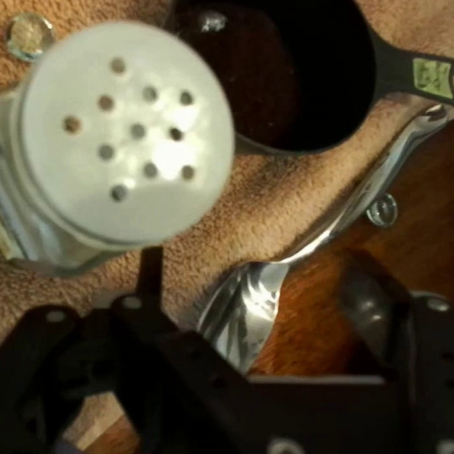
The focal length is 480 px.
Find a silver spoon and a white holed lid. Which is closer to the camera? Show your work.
Silver spoon: pixel (248, 304), depth ≈ 20.3 cm
White holed lid: pixel (128, 132), depth ≈ 8.4 cm
Compare the depths: 8.4 < 20.3
Closer to the camera: white holed lid
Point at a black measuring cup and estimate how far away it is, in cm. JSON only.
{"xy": [274, 64], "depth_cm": 21.9}
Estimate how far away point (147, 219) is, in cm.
8.4
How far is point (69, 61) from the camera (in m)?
0.081
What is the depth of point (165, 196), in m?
0.086
